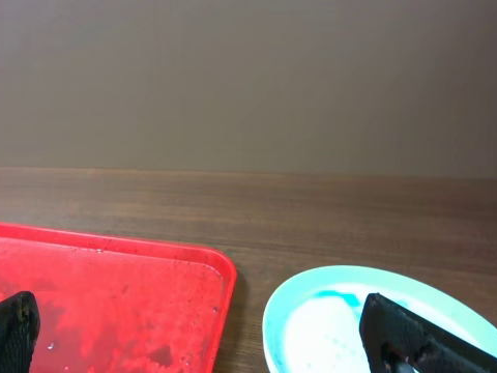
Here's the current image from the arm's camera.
- Sideways, where's the plate seen at (312, 341) compared to the fingertips?
Options: left: 0.095 m | right: 0.095 m
- right: 0.095 m
- How far forward must the end effector still travel before its fingertips come level with the plate seen at (312, 341)?
Options: 0.134 m | 0.216 m
- 0.134 m
- Where is the plate seen at (312, 341) vertically relative to where my hand is pointing, in the wrist camera image?
Options: up: 0.170 m | down: 0.170 m
- down: 0.170 m
